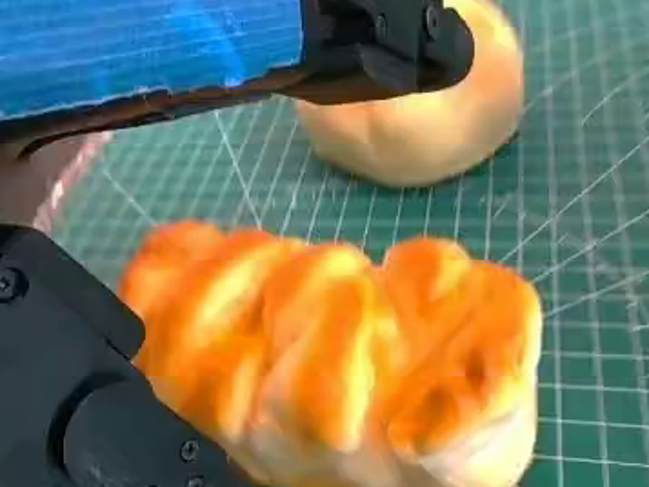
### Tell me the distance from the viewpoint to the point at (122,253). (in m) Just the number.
0.250

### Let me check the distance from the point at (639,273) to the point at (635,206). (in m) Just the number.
0.026

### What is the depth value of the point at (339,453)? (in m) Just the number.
0.144

